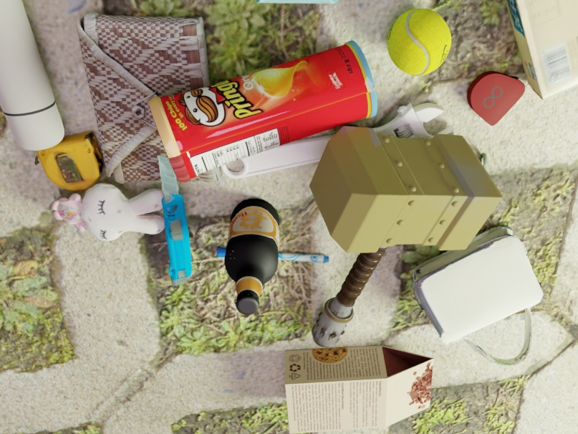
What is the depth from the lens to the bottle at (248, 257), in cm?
73.5
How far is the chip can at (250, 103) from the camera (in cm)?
67.0
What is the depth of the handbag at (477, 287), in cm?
86.2
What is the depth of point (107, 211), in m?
0.737
